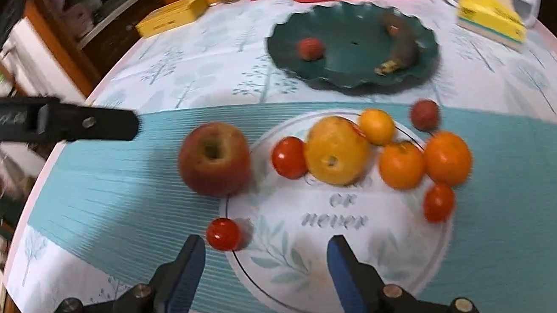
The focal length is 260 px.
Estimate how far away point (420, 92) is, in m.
0.25
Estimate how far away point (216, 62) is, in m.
0.39
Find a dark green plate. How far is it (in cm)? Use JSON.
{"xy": [350, 67], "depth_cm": 29.4}
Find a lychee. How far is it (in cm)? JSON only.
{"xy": [309, 49], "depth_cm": 30.2}
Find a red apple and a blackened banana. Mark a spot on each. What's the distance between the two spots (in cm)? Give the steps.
Red apple: pixel (215, 158), depth: about 20.5 cm
Blackened banana: pixel (398, 52), depth: about 25.9 cm
Offset in the image plane: about 24.1 cm
Depth offset = 25.9 - 20.5 = 5.4 cm
Straight-line distance = sqrt(offset in the image plane^2 + depth offset^2) = sqrt(24.1^2 + 5.4^2) = 24.7 cm
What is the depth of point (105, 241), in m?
0.25
